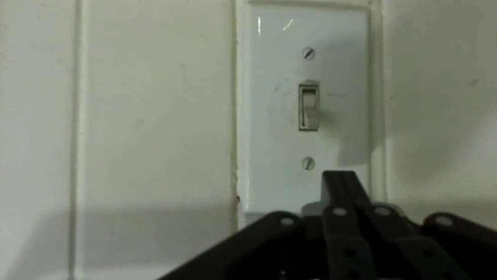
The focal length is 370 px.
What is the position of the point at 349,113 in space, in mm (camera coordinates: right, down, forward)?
(55, -15, 202)

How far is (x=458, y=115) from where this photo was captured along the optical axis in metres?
0.206

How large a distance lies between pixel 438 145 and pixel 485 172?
3.1 centimetres

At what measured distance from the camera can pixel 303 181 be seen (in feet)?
0.647

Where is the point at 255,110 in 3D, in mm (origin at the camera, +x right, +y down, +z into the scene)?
(4, -16, 201)

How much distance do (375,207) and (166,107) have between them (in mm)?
123

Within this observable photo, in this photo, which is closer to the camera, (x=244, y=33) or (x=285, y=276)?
(x=285, y=276)

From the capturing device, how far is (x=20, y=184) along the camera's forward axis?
19.6cm

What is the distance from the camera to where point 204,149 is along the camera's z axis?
200 mm

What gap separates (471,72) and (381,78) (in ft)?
0.175

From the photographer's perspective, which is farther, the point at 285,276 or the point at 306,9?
the point at 306,9

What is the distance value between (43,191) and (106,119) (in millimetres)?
49

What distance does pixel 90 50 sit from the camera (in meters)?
0.204

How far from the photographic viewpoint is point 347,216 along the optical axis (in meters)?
0.121

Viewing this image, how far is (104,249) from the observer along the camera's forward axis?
0.635ft

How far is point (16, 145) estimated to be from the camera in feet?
0.650

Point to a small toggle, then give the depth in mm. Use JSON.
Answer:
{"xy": [311, 116], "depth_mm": 200}
